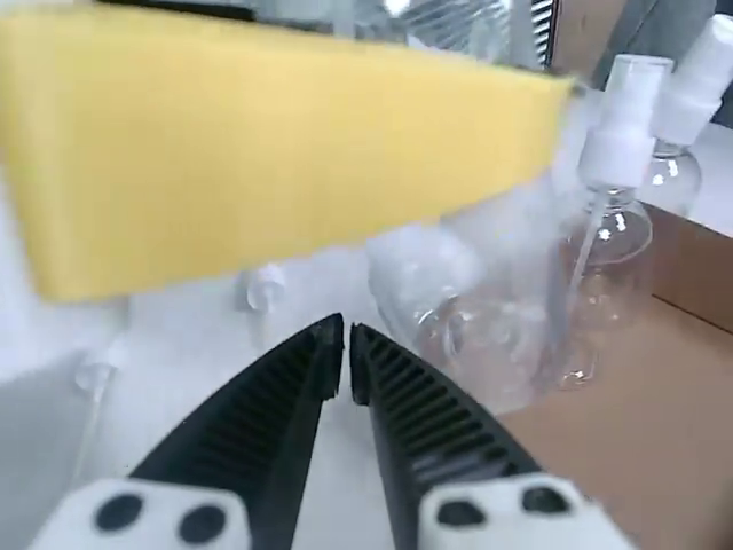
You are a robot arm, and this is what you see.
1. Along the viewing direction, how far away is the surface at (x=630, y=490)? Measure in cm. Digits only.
22.5
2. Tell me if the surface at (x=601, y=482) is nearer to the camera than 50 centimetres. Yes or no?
yes
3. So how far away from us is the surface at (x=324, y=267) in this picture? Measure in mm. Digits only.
371
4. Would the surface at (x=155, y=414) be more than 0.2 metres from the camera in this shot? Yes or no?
yes
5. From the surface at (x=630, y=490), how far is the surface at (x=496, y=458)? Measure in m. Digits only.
0.177
